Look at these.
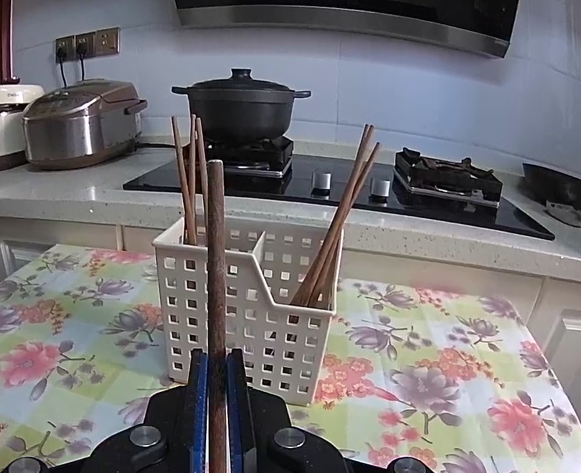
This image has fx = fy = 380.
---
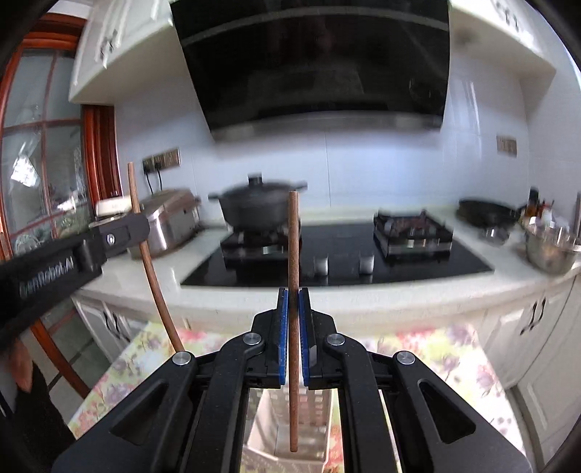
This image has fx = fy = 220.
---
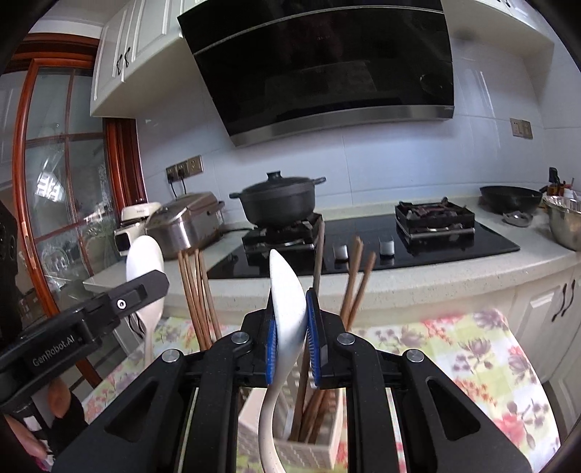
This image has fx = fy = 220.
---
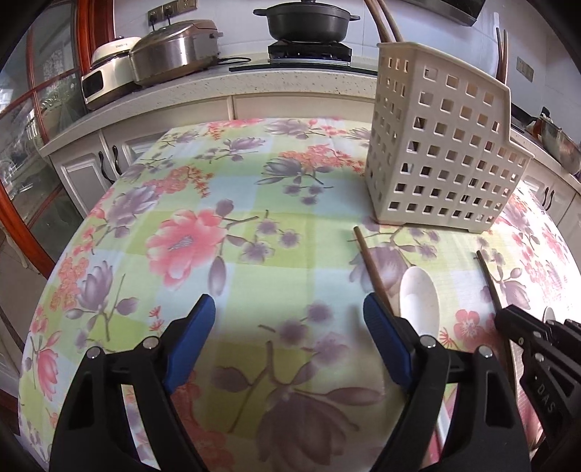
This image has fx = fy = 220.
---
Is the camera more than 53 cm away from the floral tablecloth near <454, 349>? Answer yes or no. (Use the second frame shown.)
no
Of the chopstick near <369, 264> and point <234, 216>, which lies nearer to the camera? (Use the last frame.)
chopstick near <369, 264>
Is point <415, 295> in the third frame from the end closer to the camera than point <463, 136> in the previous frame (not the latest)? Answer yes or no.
yes
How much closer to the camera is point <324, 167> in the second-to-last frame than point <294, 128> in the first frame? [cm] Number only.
20.9
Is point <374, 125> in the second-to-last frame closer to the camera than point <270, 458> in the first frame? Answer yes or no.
no
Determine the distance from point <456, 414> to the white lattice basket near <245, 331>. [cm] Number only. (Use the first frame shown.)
23.2
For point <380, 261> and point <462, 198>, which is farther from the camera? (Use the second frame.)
point <462, 198>
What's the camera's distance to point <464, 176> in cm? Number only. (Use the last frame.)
13.4
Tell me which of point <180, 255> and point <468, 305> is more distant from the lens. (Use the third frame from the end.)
point <180, 255>
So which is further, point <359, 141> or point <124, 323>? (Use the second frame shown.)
point <359, 141>
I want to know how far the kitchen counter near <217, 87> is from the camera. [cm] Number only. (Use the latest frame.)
31.7
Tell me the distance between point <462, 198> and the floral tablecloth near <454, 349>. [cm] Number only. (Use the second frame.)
78.6
